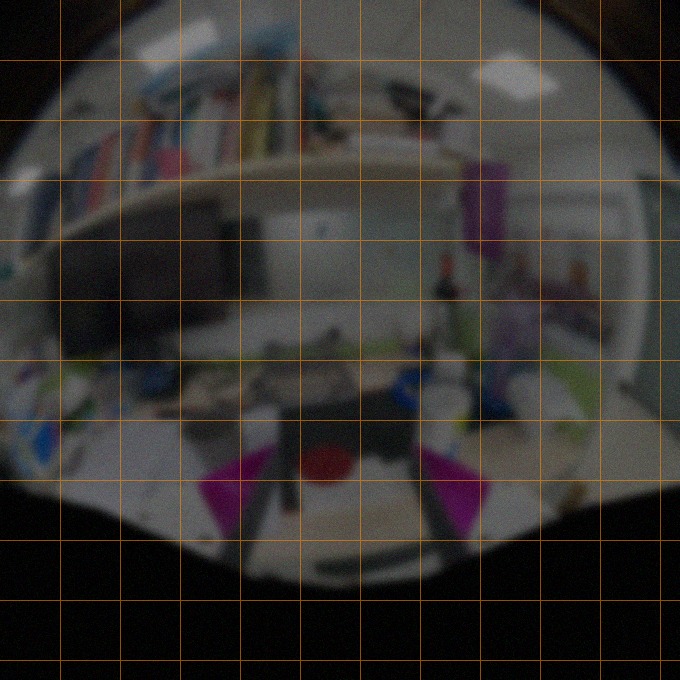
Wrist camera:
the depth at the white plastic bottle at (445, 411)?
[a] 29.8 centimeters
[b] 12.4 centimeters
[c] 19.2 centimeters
a

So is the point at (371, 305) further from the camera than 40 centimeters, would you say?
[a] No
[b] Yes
b

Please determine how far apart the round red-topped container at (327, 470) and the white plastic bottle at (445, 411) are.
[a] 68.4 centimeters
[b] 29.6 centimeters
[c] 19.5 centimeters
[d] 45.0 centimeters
c

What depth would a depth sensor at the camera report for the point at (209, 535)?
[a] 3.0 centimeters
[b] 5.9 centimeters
b

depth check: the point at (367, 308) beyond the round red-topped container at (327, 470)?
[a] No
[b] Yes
b

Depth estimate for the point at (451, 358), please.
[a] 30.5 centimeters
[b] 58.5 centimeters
a

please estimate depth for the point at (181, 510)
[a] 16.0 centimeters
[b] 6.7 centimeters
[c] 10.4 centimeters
b

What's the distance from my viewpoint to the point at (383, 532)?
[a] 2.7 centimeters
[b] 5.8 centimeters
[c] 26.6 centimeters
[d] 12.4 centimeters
c

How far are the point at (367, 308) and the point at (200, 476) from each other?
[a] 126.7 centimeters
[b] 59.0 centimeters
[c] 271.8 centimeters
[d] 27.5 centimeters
b

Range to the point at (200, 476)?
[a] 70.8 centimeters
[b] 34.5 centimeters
b

